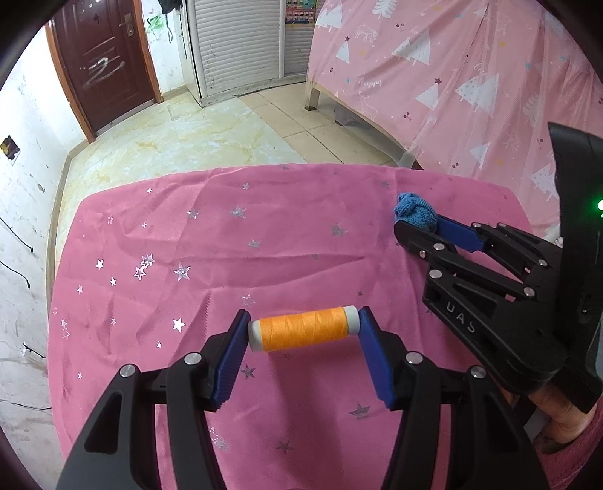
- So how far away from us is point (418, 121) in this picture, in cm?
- 89.3 cm
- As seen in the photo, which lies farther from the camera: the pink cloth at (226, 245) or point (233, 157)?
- point (233, 157)
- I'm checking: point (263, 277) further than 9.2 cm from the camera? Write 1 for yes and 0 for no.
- 1
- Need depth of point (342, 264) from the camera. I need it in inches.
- 6.4 in
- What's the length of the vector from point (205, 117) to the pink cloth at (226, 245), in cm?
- 180.1 cm
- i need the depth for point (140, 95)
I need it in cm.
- 141.7 cm
